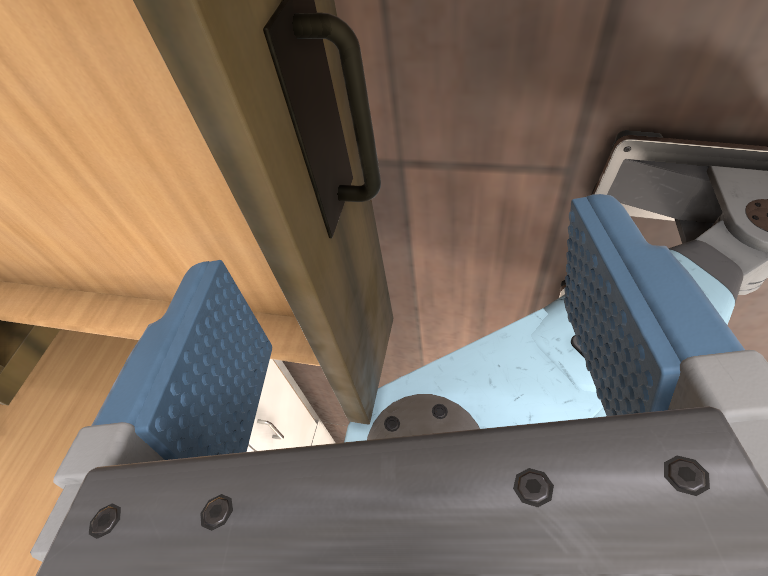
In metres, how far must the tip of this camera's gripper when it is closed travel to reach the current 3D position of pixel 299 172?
0.079

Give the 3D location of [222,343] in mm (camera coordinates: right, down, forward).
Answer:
(-42, 14, 119)

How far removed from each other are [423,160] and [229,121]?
55.6 centimetres

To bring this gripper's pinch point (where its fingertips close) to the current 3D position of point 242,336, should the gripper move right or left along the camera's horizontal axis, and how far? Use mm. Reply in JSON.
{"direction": "left", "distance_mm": 45}

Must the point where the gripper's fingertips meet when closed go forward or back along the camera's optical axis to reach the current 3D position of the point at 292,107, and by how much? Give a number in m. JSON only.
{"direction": "forward", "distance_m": 0.037}

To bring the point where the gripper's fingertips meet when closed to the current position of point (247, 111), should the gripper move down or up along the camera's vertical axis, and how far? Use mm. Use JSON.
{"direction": "up", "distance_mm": 53}

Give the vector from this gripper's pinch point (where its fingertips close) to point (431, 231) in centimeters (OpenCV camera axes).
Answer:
(7.7, -9.5, 66.1)

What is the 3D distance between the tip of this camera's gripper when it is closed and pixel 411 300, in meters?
0.854

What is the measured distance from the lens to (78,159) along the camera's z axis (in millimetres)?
274

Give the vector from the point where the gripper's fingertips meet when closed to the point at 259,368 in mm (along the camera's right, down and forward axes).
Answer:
(-42, 25, 7)

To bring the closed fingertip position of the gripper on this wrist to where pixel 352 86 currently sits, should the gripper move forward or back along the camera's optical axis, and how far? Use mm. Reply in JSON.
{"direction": "forward", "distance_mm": 44}

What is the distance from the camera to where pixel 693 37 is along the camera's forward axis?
1.548 feet

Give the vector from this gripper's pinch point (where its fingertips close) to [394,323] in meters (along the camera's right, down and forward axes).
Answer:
(0.020, 0.084, 0.947)

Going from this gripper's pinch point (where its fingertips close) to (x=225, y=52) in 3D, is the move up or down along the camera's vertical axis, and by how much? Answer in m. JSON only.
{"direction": "up", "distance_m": 0.064}

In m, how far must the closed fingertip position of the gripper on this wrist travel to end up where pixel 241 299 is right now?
0.045

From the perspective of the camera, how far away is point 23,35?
211mm

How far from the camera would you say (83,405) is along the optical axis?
846 millimetres

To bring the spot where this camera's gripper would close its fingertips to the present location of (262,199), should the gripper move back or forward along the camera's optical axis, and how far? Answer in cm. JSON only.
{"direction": "forward", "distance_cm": 3.7}

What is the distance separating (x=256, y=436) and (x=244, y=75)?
1.135 metres

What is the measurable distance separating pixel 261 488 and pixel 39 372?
106.7 cm
